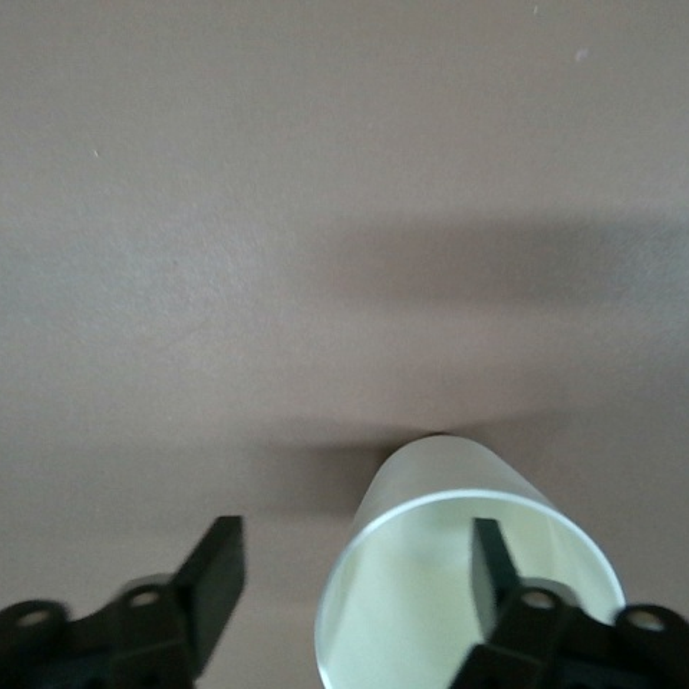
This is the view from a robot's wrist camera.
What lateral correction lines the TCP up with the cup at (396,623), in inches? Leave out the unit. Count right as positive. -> 0.5
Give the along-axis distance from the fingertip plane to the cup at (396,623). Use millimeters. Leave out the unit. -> 12
